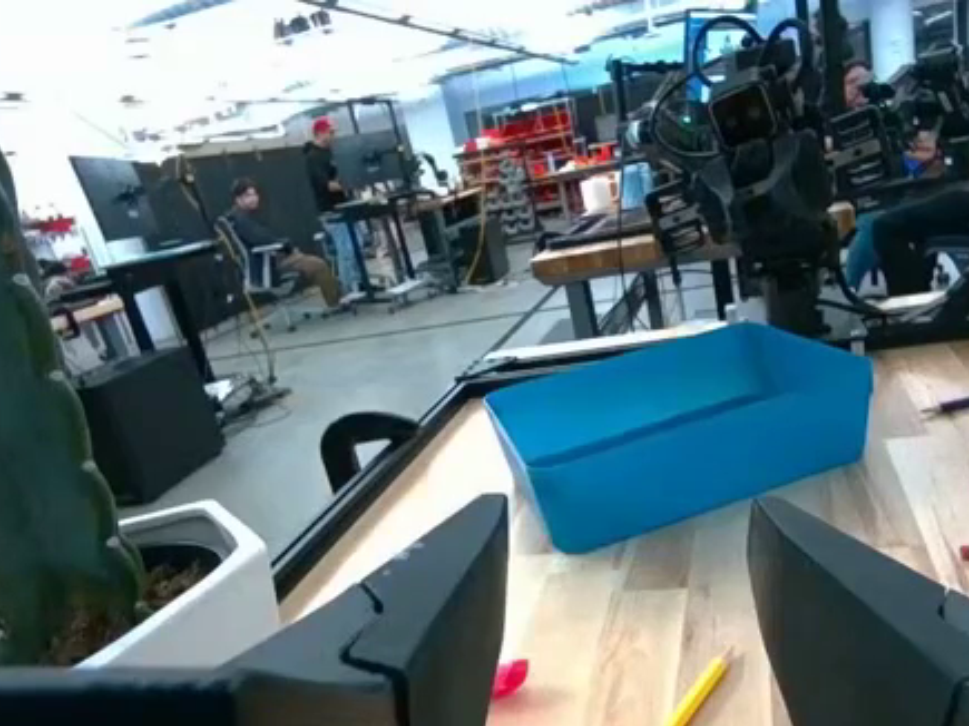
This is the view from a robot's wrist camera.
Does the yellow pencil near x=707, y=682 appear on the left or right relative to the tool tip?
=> right
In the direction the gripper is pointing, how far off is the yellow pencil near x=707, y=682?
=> approx. 17.8 cm
